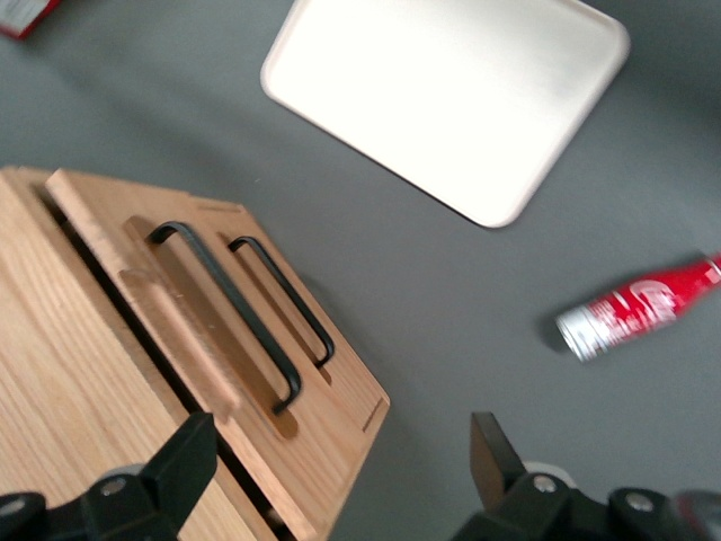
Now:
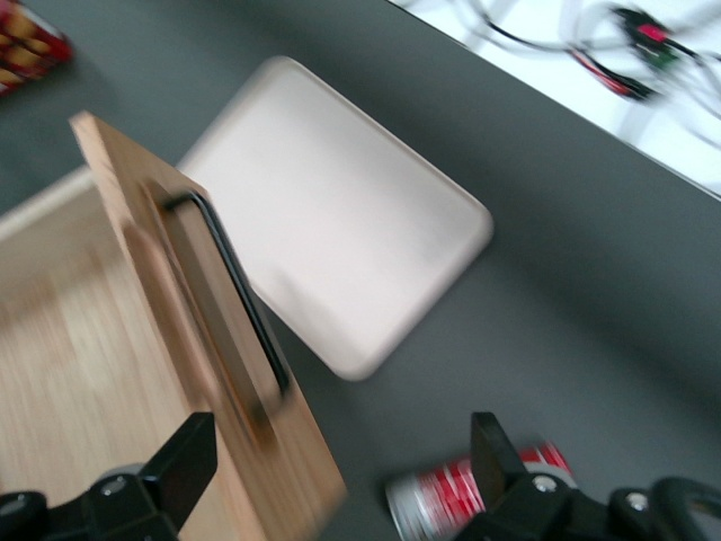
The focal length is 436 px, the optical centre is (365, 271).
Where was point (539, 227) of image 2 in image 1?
[683, 34]
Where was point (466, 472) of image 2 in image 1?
[641, 292]
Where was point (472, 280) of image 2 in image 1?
[612, 108]
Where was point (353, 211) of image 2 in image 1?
[472, 59]
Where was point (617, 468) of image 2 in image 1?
out of view
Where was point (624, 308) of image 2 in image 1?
out of view
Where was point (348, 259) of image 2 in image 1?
[475, 112]
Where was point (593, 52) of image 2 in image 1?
out of view
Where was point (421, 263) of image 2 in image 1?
[555, 100]
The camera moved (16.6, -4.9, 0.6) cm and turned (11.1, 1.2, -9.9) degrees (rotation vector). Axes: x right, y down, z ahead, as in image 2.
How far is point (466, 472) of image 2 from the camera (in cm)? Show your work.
Same point in image 1: (641, 292)
Lens distortion: small
Corrected for the turn = (641, 292) rotated by (-11.1, -1.2, 9.9) degrees = (624, 426)
Shift in x = 624 - 466 = 158 px
Pixels from centre = 624 - 365 = 259 px
Depth = (focal length * move right - pixels from centre * move ahead) / shift = (436 * 16.6 - 259 * 0.6) / 158 = (7237.6 - 155.4) / 158 = 7082.2 / 158 = 44.8 cm
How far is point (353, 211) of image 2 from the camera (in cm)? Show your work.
Same point in image 1: (472, 59)
Lens distortion: small
Corrected for the turn = (472, 59) rotated by (-11.1, -1.2, 9.9) degrees = (481, 175)
Shift in x = 481 - 353 = 128 px
Pixels from centre = 481 - 365 = 116 px
Depth = (focal length * move right - pixels from centre * move ahead) / shift = (436 * 16.6 - 116 * 0.6) / 128 = (7237.6 - 69.6) / 128 = 7168 / 128 = 56.0 cm
